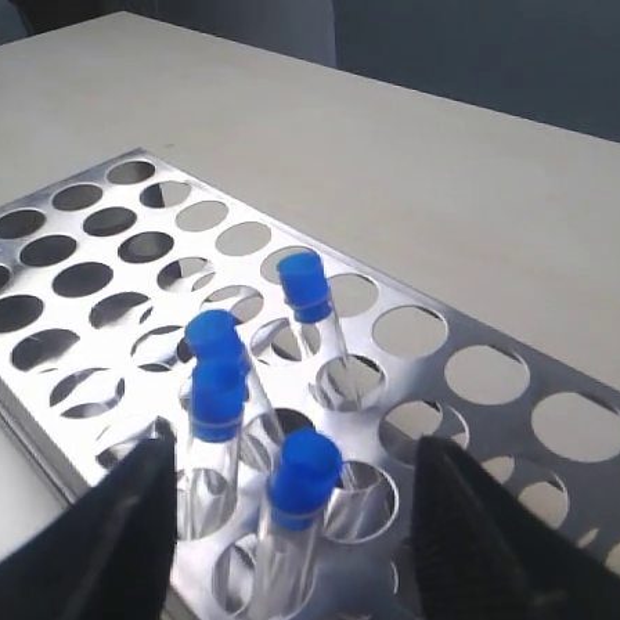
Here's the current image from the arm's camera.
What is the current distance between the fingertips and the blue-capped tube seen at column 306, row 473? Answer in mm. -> roughly 3 mm
